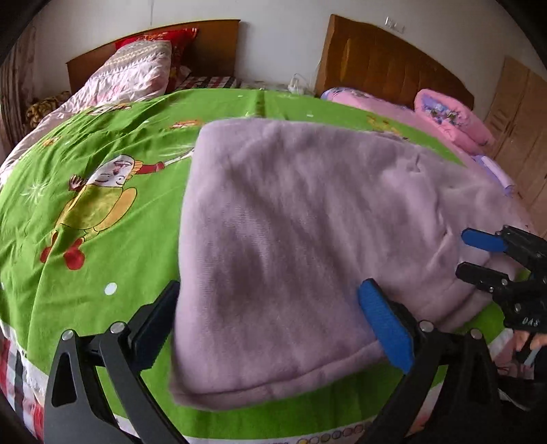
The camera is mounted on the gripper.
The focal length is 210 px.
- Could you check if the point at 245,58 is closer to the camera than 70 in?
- yes
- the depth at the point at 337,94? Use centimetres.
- Depth: 106.5 cm.
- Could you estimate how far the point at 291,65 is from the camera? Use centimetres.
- It's 119.1 cm away.
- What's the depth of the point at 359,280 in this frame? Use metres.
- It's roughly 0.104 m from the lens.
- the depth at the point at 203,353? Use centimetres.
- Close to 7.5 cm.
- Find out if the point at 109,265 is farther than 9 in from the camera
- no
